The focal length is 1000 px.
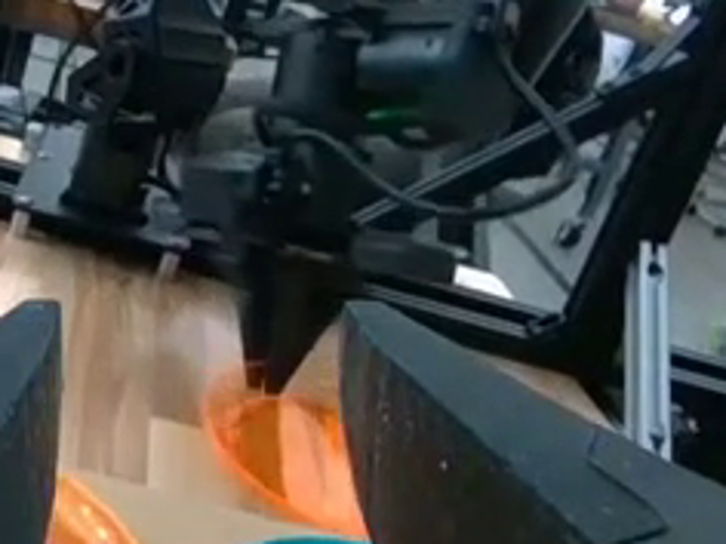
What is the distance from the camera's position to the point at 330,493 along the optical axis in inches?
20.77

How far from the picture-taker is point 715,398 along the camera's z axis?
2.748 feet

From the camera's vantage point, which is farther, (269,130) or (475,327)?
(475,327)

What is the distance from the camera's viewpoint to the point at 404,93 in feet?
1.743

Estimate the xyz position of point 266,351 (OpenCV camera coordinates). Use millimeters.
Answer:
(-57, 45, 578)

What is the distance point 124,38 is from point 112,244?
5.88 inches

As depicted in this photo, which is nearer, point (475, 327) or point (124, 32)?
point (124, 32)

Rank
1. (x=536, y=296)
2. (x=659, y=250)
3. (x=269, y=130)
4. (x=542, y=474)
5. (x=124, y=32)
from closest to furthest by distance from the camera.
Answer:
(x=542, y=474), (x=269, y=130), (x=124, y=32), (x=659, y=250), (x=536, y=296)

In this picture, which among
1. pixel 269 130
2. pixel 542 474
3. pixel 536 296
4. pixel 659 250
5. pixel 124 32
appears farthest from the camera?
pixel 536 296

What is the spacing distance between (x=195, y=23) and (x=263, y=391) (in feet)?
0.804

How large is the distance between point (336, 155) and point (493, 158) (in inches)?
7.96

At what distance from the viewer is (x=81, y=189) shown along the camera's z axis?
27.41 inches

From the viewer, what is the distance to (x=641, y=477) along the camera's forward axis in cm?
7.4

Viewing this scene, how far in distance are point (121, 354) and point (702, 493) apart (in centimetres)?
52.8

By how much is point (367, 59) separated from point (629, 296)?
0.325 m

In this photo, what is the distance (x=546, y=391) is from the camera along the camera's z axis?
767 mm

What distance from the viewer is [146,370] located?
22.50 inches

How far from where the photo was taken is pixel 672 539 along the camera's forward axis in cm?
6.6

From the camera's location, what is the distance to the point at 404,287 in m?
0.810

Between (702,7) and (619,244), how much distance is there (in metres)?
0.172

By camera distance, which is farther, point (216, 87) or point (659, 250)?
point (659, 250)

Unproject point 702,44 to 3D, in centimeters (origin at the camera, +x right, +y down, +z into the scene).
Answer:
(22.1, -15.5, 72.4)

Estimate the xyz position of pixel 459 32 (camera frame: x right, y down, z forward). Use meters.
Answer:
(0.048, -0.123, 0.527)
